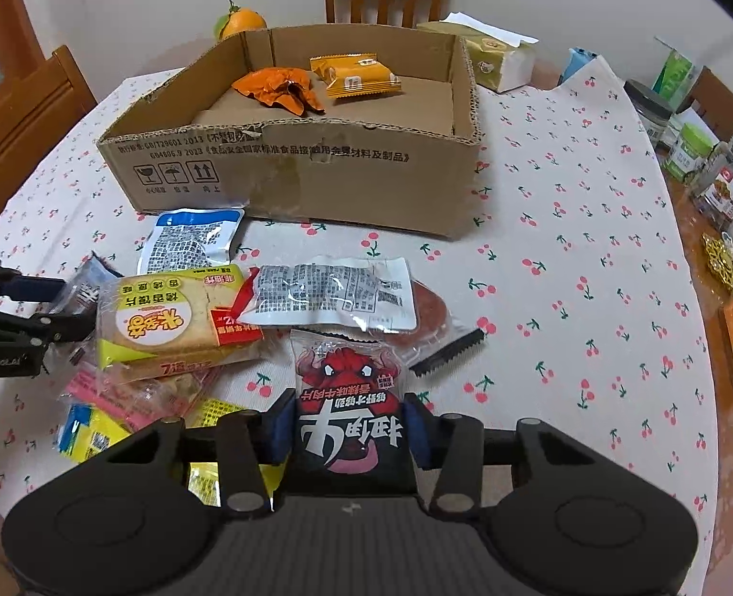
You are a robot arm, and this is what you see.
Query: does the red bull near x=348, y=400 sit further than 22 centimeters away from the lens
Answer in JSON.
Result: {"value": false}
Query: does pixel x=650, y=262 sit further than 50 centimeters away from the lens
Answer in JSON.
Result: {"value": false}
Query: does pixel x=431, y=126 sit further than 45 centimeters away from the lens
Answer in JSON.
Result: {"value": false}
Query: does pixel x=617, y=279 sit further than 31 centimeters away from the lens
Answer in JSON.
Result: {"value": false}
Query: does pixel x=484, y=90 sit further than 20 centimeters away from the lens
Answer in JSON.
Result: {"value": true}
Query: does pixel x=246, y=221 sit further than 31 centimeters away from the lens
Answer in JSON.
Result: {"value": false}
